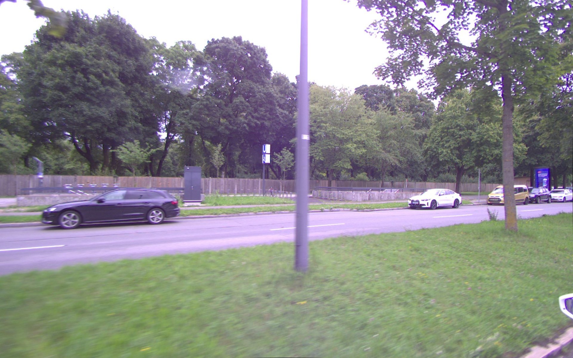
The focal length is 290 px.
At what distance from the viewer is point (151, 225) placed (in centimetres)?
1089

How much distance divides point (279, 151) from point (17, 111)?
28180 millimetres

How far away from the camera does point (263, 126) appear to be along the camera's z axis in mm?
36186

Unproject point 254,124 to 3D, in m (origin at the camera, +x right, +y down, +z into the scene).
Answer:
(-4.20, -6.61, 35.80)

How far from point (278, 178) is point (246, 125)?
26.3ft

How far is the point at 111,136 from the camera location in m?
29.8

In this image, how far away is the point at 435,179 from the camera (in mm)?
56449

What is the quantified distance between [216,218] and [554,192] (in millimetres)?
38581

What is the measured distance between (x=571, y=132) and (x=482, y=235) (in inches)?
330

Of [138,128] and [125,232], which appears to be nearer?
[125,232]

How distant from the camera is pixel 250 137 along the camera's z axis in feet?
151

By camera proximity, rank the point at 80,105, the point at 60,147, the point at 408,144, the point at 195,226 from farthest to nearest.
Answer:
the point at 60,147 > the point at 408,144 > the point at 80,105 > the point at 195,226

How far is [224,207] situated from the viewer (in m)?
16.2

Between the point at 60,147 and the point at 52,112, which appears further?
the point at 60,147

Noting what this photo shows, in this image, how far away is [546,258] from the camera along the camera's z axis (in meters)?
5.33

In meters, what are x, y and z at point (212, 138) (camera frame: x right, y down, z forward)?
(-11.32, -6.05, 43.62)

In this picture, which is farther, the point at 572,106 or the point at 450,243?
the point at 572,106

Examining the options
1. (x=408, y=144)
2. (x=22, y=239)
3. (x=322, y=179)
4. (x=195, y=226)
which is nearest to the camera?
(x=22, y=239)

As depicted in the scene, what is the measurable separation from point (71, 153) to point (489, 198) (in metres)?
58.2

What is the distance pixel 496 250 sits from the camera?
19.0 feet

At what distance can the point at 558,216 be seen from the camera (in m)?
11.6

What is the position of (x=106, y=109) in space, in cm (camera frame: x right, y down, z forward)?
(-1755, -668, 2837)

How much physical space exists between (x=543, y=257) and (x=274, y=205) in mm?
13539
